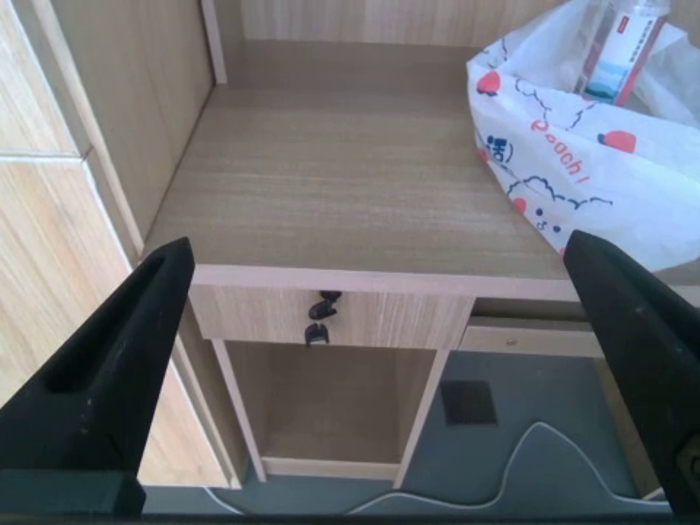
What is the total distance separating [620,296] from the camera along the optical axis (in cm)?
10.7

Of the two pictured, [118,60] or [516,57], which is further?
[516,57]

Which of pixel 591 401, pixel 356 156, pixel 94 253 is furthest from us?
pixel 591 401

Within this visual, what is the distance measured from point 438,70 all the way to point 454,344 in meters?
0.39

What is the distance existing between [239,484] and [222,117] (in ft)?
2.29

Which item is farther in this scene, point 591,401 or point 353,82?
point 591,401

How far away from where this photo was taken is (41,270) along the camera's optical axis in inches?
16.87

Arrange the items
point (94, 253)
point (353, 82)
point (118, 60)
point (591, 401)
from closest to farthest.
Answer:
point (118, 60), point (94, 253), point (353, 82), point (591, 401)

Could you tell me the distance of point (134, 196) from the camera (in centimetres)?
40.9

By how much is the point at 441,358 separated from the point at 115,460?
525 mm

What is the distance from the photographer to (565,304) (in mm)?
512

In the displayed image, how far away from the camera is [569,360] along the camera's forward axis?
3.789ft

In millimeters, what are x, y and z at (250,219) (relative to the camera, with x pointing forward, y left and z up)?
(461, 97, 41)

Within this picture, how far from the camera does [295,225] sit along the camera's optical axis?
45.9 centimetres

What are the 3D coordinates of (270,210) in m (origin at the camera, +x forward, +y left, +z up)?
(0.470, 0.078, 0.050)

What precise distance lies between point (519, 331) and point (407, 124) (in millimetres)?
273

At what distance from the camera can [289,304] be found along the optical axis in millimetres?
476

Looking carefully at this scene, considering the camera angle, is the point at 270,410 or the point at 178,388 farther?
the point at 270,410

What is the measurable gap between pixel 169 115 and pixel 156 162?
0.193ft

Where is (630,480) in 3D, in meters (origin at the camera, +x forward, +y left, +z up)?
(0.991, -0.582, -0.453)

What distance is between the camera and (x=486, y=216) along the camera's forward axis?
0.48m

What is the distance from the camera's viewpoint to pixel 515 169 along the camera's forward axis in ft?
1.53

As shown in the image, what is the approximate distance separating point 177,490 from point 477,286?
802 mm
